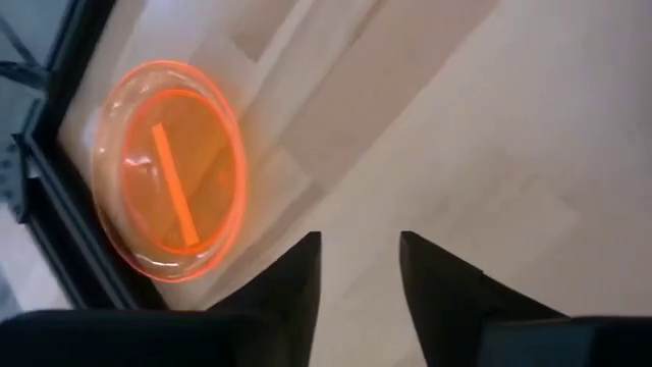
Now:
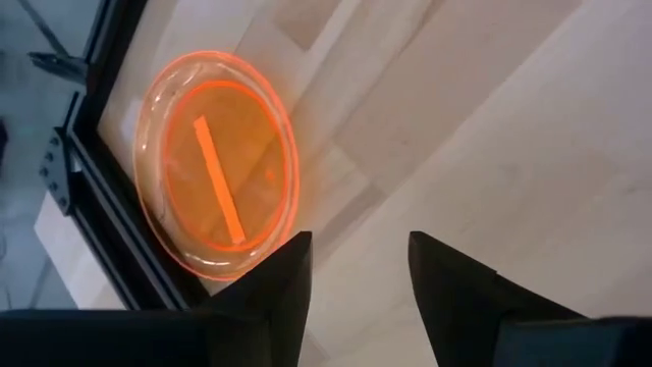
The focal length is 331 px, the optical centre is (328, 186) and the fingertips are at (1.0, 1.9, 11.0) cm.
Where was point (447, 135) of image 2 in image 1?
[378, 135]
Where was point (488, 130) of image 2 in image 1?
[412, 131]
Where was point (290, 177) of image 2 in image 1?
[241, 180]
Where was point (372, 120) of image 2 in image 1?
[313, 124]
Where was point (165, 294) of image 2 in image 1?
[115, 296]
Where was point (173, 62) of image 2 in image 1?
[133, 71]
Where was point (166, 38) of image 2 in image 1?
[127, 48]
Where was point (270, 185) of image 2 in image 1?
[222, 188]
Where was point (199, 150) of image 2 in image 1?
[156, 155]
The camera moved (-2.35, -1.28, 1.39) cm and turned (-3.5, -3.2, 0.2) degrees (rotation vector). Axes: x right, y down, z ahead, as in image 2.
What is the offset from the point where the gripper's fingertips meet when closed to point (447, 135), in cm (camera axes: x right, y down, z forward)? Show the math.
Same point in image 1: (378, 135)
Lens distortion: small
Corrected for the turn = (378, 135) rotated by (3.5, 3.2, -0.2) degrees = (398, 113)
Parallax in x = 398 - 447 = -49 px
Pixels from centre = 398 - 328 = 70 px
Depth = (focal length * move right - pixels from centre * move ahead) / parallax = (331 * (-2.35) - 70 * 1.39) / (-49) = (-777.85 - 97.3) / (-49) = -875.15 / (-49) = 17.9 cm
Right of the camera = (x - centre x) * depth / focal length = (447 - 328) * 17.9 / 331 = 6.4 cm
Down from the camera = (y - centre y) * depth / focal length = (135 - 186) * 17.9 / 331 = -2.8 cm
From the fingertips = (right, down, depth) - fingertips = (6.4, -2.8, 17.9) - (1.0, 1.9, 11.0) = (5.4, -4.7, 6.9) cm
Would the fingertips close on that exact spot? no
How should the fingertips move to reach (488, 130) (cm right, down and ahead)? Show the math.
Same point in image 1: (412, 131)
Lens distortion: small
Corrected for the turn = (412, 131) rotated by (3.5, 3.2, -0.2) degrees = (433, 109)
Parallax in x = 433 - 488 = -55 px
Pixels from centre = 433 - 328 = 105 px
Depth = (focal length * move right - pixels from centre * move ahead) / parallax = (331 * (-2.35) - 105 * 1.39) / (-55) = (-777.85 - 145.95) / (-55) = -923.8 / (-55) = 16.8 cm
Right of the camera = (x - centre x) * depth / focal length = (488 - 328) * 16.8 / 331 = 8.1 cm
Down from the camera = (y - centre y) * depth / focal length = (130 - 186) * 16.8 / 331 = -2.8 cm
From the fingertips = (right, down, depth) - fingertips = (8.1, -2.8, 16.8) - (1.0, 1.9, 11.0) = (7.1, -4.7, 5.8) cm
Would the fingertips close on that exact spot? no
